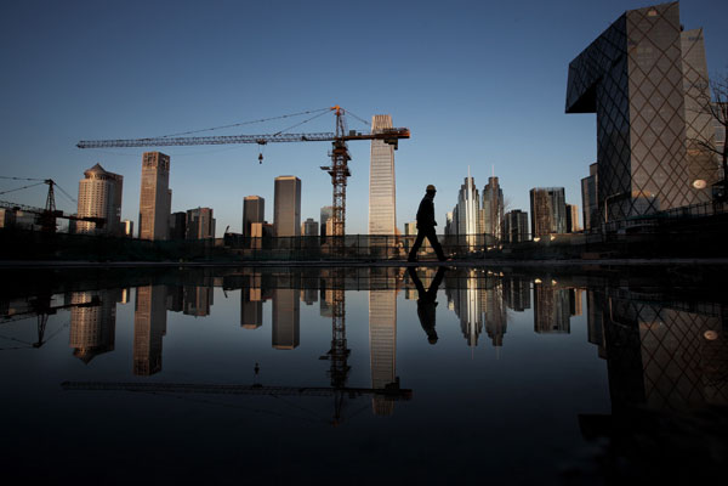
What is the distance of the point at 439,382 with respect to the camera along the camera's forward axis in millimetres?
1364

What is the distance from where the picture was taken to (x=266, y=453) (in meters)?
0.85

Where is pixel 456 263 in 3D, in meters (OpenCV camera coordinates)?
(4.14, 0.89, 16.11)

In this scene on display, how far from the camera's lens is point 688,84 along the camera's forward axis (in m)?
61.8

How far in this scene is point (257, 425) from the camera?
998mm

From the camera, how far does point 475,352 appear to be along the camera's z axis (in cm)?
182

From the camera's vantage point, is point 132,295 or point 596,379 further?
point 132,295

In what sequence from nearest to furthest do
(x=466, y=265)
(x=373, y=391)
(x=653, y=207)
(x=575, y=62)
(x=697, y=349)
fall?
(x=373, y=391), (x=697, y=349), (x=466, y=265), (x=653, y=207), (x=575, y=62)

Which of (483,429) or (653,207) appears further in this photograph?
(653,207)

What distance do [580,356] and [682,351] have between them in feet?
1.44

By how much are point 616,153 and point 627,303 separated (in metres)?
76.6

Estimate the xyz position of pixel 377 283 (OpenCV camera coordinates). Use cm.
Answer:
(26, 76, 671)

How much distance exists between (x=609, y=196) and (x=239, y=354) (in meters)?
80.5

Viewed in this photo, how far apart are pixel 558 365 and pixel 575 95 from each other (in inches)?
3616

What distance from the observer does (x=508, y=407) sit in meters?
1.09

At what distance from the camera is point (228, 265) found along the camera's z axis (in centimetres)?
2022

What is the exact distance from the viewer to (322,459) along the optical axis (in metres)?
0.81

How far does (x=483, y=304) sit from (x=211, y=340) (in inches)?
102

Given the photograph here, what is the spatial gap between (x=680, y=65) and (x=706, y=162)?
17.0 meters

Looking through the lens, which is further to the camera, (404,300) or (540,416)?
(404,300)

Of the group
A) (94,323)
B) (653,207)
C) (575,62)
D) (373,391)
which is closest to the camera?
(373,391)

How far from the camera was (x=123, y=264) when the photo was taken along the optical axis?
18469 mm

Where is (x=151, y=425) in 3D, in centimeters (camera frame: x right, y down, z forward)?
(-60, 51, 101)
